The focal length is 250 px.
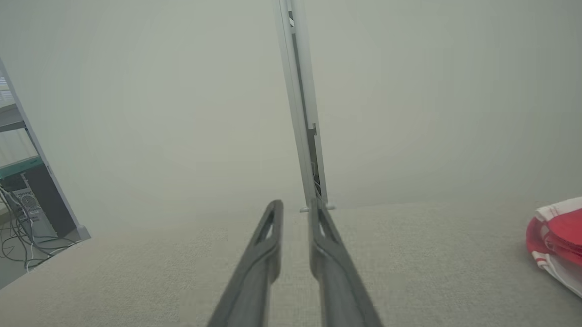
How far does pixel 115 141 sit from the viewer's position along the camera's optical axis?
792 mm

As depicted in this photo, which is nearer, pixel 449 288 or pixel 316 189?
pixel 449 288

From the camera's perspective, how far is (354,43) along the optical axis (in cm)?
57.1

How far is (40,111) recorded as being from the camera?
31.20 inches

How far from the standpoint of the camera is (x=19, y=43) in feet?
2.356

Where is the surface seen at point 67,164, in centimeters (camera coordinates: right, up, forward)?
(-78.4, -0.4, 85.0)

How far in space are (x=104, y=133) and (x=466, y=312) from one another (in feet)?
3.202

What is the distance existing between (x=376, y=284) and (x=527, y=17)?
2.050 feet

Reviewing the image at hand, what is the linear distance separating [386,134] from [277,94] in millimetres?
302

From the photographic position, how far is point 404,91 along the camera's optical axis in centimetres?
59.4

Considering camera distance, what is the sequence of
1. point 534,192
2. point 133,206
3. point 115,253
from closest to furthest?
point 115,253 → point 534,192 → point 133,206

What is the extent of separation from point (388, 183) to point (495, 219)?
332 mm

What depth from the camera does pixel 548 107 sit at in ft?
1.766

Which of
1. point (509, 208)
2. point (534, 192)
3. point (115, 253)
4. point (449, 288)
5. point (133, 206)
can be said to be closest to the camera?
point (449, 288)

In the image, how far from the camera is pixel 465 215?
1.231 feet

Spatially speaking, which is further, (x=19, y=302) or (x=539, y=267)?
(x=19, y=302)

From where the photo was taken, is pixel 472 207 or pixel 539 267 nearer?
pixel 539 267

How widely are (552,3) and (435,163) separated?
1.311 ft

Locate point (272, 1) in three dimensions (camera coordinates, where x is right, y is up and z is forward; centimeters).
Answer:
(-4.2, 37.0, 56.1)

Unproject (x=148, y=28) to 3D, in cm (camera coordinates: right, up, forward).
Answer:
(-37.2, 35.2, 63.7)

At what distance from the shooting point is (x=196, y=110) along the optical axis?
717mm

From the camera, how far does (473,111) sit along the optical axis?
0.576 meters

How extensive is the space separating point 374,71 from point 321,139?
213mm
